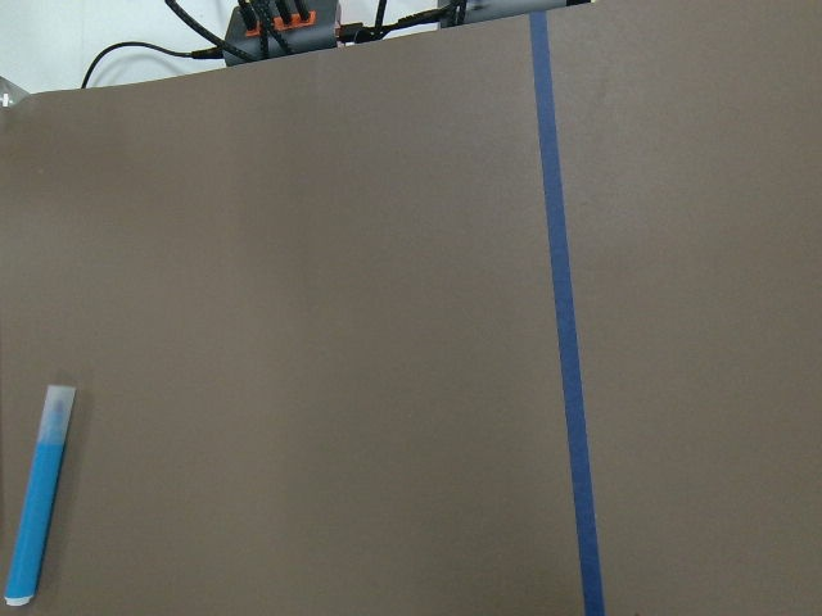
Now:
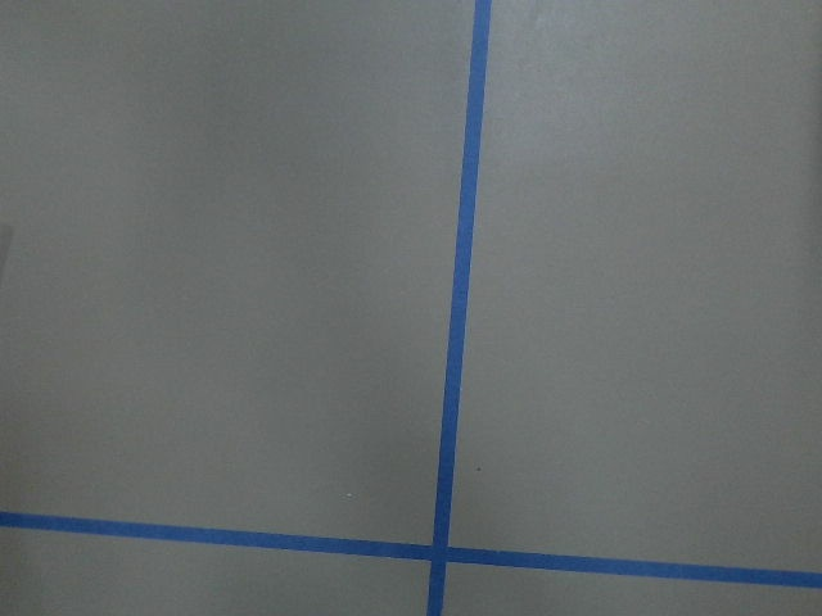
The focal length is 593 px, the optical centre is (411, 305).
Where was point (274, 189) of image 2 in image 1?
[351, 315]
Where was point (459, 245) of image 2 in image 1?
[562, 346]
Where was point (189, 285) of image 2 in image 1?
[273, 431]
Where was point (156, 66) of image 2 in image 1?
[222, 212]
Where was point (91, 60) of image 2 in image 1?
[161, 218]
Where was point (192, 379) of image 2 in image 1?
[284, 538]
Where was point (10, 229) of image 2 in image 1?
[92, 395]
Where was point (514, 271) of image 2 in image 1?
[633, 367]
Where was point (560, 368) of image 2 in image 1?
[714, 477]
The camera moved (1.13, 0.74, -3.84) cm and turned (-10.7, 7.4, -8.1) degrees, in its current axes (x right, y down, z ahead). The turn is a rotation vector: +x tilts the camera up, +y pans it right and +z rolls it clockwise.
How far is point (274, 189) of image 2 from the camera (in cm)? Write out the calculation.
Same point in image 1: (351, 315)
Lens distortion: small
Without the rotation = (351, 315) rotated by (10.7, -7.4, 8.1) degrees = (278, 188)
Parallax in x = 278 - 274 = 4 px, too small to triangulate
Depth by eye: about 37.8 cm
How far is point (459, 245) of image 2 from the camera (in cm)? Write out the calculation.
Same point in image 1: (562, 346)
Lens distortion: small
Without the rotation = (562, 346) rotated by (10.7, -7.4, 8.1) degrees = (484, 251)
Parallax in x = 484 - 459 = 25 px
Pixels from centre = 484 - 411 = 73 px
Depth = (focal length * move right - pixels from centre * move ahead) / parallax = (593 * 1.13 - 73 * (-3.84)) / 25 = (670.09 - (-280.32)) / 25 = 950.41 / 25 = 38.0 cm
